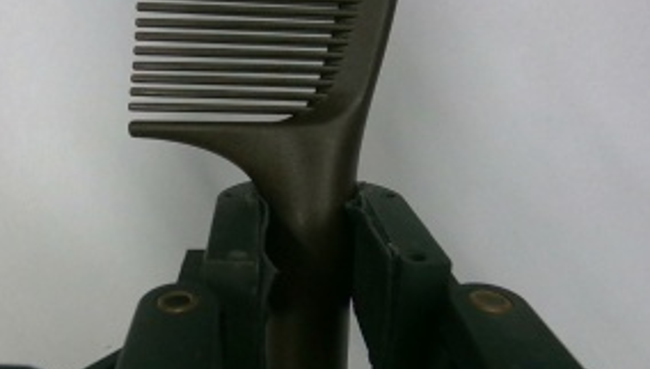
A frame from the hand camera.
the comb located at column 307, row 205 depth value: 90 mm.
pixel column 541, row 30 depth value: 172 mm.
pixel column 321, row 60 depth value: 89 mm.
pixel column 284, row 150 depth value: 89 mm.
pixel column 495, row 5 depth value: 170 mm.
pixel column 568, row 326 depth value: 167 mm.
sensor-to-pixel column 383, row 301 distance: 77 mm.
3D distance between pixel column 568, row 326 and the comb located at column 307, row 205: 119 mm.
